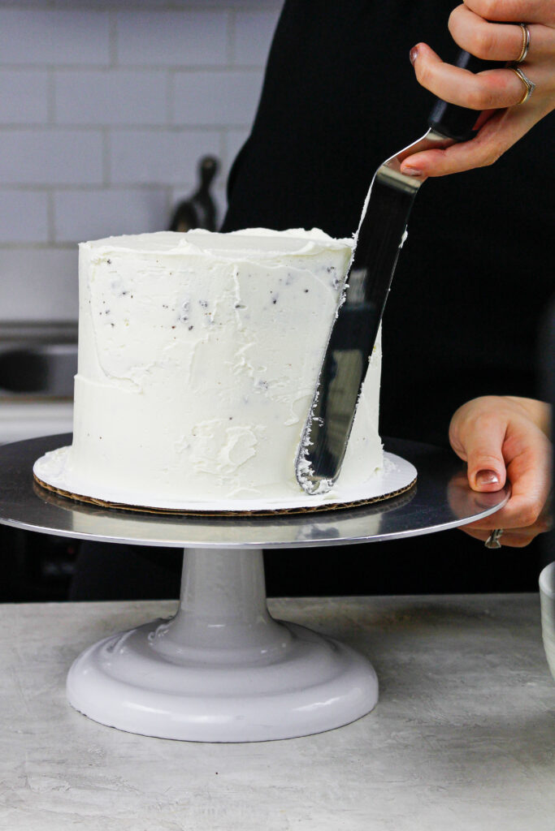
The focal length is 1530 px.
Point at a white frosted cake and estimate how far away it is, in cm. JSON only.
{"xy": [205, 368], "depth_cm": 84.2}
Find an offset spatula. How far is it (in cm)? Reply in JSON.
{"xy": [369, 294], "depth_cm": 86.0}
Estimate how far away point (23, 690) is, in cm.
87.9
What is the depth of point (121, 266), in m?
0.85
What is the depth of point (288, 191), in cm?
124.8
